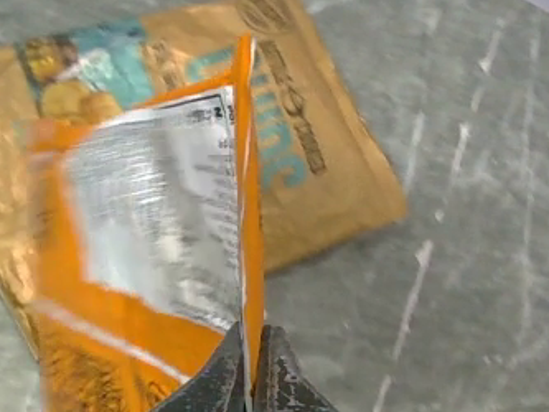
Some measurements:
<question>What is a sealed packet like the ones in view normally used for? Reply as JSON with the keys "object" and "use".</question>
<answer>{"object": "packet", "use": "holding and protecting a product until it is needed"}</answer>
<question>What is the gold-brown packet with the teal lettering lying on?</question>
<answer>The gold-brown packet is lying on a grey surface with pale streaks.</answer>
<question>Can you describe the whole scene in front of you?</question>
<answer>I see an orange packet with a white printed panel close to my gripper, somewhat blurred. Behind it, a gold-brown packet with teal lettering lies on a grey surface with pale streaks. The dark tips of the gripper show at the bottom of the view.</answer>
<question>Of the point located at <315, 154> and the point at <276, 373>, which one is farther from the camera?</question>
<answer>Farther: the point located at <315, 154></answer>
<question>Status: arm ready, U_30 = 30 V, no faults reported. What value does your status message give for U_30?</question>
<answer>The status message gives U_30 as 30 V.</answer>
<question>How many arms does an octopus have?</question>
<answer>An octopus has eight arms.</answer>
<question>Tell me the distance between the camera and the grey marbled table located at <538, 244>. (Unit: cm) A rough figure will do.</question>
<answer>52 cm, roughly.</answer>
